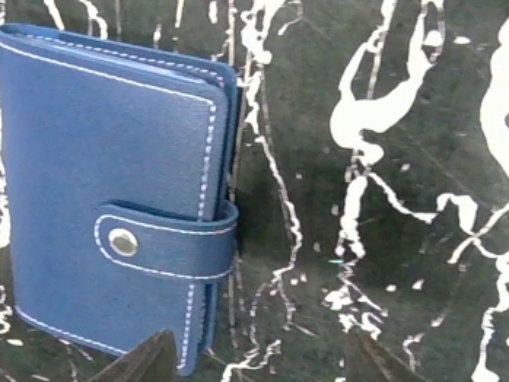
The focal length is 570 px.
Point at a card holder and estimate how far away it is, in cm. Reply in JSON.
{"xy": [120, 129], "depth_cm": 16.4}
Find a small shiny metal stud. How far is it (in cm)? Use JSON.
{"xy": [123, 241], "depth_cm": 17.7}
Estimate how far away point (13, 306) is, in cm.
23.9
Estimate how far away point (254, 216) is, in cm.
18.4
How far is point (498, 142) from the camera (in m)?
0.15
